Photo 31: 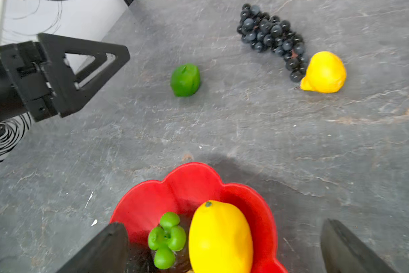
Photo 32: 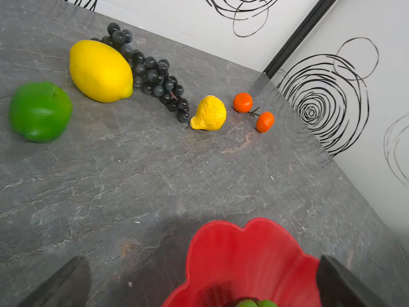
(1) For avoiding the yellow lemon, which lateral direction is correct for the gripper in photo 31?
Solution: left
